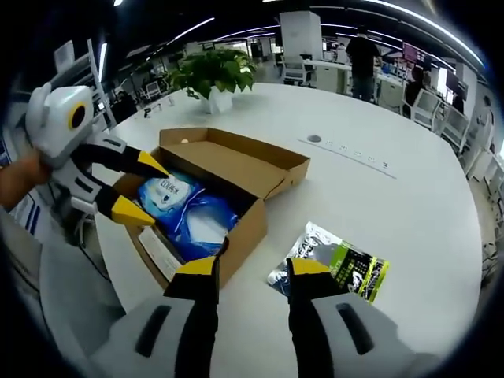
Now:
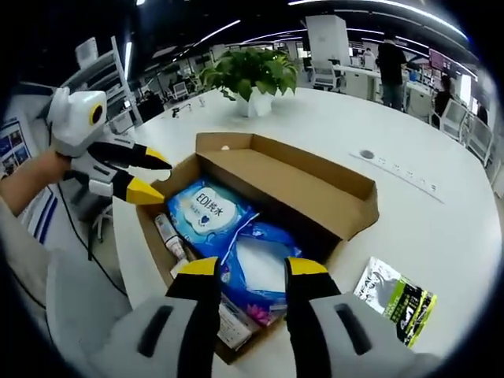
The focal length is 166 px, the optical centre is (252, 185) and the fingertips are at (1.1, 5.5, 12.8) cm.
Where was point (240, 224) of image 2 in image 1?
[190, 197]
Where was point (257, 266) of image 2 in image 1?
[199, 225]
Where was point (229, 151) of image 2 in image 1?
[188, 143]
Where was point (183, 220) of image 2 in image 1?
[150, 201]
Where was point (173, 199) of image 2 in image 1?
[143, 186]
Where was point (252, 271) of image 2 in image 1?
[195, 229]
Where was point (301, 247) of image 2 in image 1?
[232, 209]
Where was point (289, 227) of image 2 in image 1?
[224, 195]
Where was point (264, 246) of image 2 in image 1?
[205, 210]
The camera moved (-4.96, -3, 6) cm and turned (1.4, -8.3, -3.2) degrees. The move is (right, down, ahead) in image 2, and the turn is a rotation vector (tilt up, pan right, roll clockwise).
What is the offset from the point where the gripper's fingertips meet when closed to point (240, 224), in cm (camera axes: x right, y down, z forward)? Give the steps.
Same point in image 1: (190, 197)
Lens distortion: small
Without the rotation = (190, 197) rotated by (-1.4, 8.3, 3.2) degrees = (215, 198)
Disparity in y = 198 − 224 = -26 px
Pixels from centre = 198 − 185 = 13 px
Depth = (focal length × move down − pixels from centre × move ahead) / disparity = (166 × (-3) − 13 × 6) / (-26) = (-498 − 78) / (-26) = -576 / (-26) = 22.2 cm
Right of the camera = (x − centre x) × depth / focal length = (240 − 252) × 22.2 / 166 = -1.6 cm
Down from the camera = (y − centre y) × depth / focal length = (224 − 185) × 22.2 / 166 = 5.2 cm
Offset = (right, down, depth) − fingertips = (-1.6, 5.2, 22.2) − (1.1, 5.5, 12.8) = (-2.7, -0.3, 9.4) cm
Between the fingers? no
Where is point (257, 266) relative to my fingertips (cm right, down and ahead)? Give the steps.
Same point in image 1: (199, 225)
Lens distortion: too large to triangulate
Depth ≈ 17.3 cm
Right of the camera ≈ 0.6 cm
Down from the camera ≈ 9.2 cm
Offset = (right, down, depth) − fingertips = (0.6, 9.2, 17.3) − (1.1, 5.5, 12.8) = (-0.5, 3.7, 4.5) cm
Between the fingers? no
